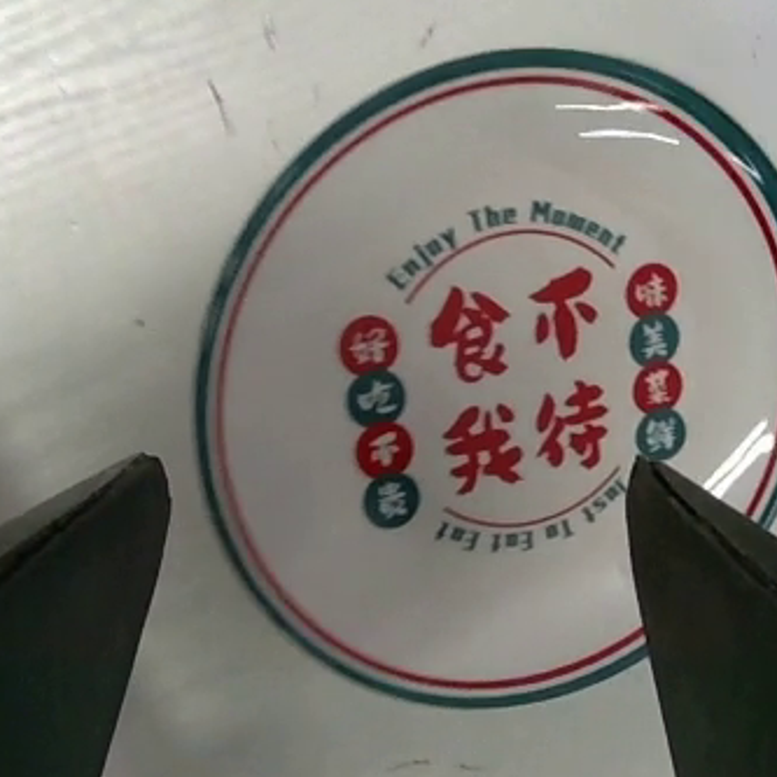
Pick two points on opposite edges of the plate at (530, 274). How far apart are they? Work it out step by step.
Actual size ≈ 22.3 cm
Edge pixels: (271, 614), (736, 125)
Apparent size = √((736 - 271)² + (614 - 125)²) = 675 px
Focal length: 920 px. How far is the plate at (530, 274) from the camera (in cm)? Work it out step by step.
Depth = focal length · actual size / apparent size = 920 · 22.3 / 675 = 30.4 cm
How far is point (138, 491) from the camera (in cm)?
13.6
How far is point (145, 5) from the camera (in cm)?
24.5
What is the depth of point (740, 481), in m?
0.338
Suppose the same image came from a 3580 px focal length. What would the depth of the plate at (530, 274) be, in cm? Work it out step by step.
Depth = focal length · actual size / apparent size = 3580 · 22.3 / 675 = 118.3 cm
